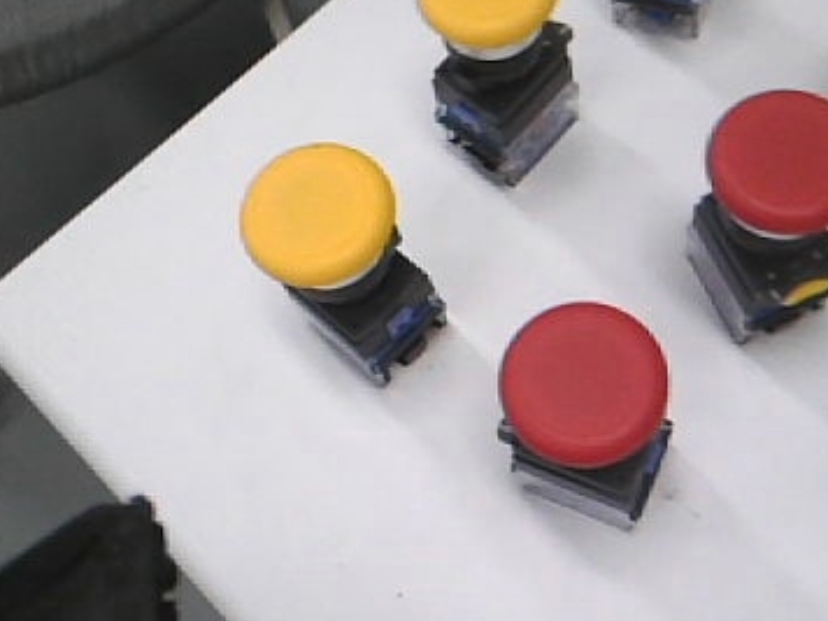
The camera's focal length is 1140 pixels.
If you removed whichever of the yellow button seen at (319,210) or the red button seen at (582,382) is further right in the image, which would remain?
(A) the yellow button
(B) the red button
A
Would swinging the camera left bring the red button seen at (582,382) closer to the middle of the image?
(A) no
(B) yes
A
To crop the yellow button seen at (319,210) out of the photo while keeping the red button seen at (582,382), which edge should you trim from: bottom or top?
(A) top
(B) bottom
A
